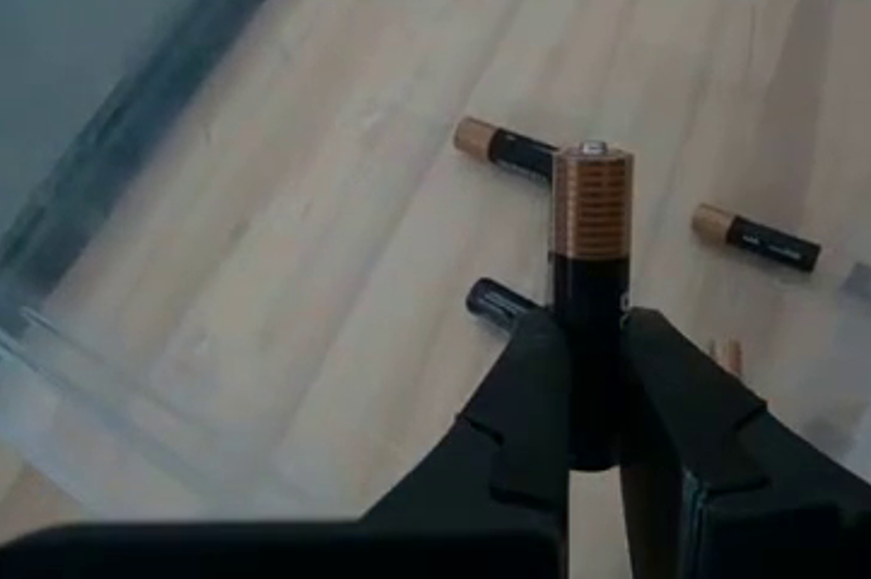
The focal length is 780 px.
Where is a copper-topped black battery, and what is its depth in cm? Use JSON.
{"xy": [594, 170], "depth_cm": 10.0}
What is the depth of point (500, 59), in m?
0.344
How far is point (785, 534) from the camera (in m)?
0.049
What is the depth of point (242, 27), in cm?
38.6
